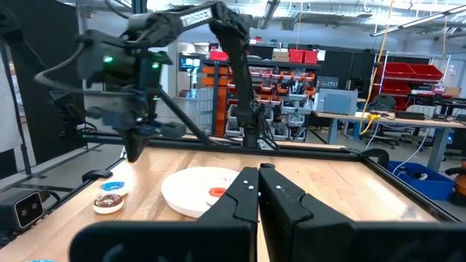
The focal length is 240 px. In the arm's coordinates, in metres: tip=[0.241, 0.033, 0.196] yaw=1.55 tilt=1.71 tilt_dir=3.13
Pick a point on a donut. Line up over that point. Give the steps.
Donut: pixel (109, 202)
Spot straight below the gripper: below the image
Error right in the image ≈ -0.228 m
Error up in the image ≈ 0.279 m
Image right, in the arm's axes = (cos(yaw), sin(yaw)) = (cos(1.55), sin(1.55)) = (0.021, 1.000)
Image up, in the arm's axes = (-sin(yaw), cos(yaw)) = (-1.000, 0.021)
Move = error right * image right + error up * image up = -0.228 * (0.021, 1.000) + 0.279 * (-1.000, 0.021) = (-0.284, -0.222) m
New position = tip + move = (0.241, 0.033) + (-0.284, -0.222) = (-0.043, -0.189) m
Distance to move = sqrt((-0.284)^2 + (-0.222)^2) = 0.360 m
Lined up already (within 0.02 m)? 0.360 >= 0.02, so no
